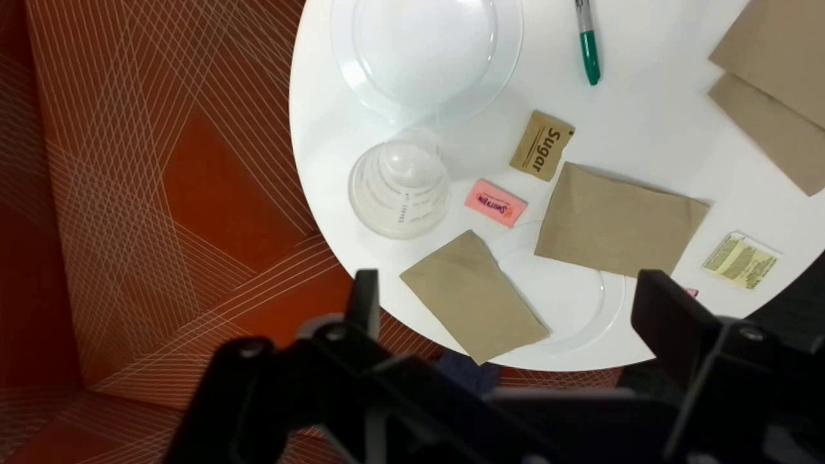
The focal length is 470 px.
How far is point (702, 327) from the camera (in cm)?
12.5
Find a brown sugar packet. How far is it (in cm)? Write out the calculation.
Pixel: (543, 145)
Endpoints: (529, 174), (555, 118)
Apparent span = sqrt((555 - 529)**2 + (174 - 118)**2) = 62 px
Physical span ~ 6.3 cm
Depth = focal length * physical span / apparent span = 470 * 6.3 / 62 = 47.8 cm
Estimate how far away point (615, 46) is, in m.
0.45
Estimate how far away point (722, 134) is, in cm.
47.6
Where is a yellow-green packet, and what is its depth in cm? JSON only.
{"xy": [741, 261], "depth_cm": 52.4}
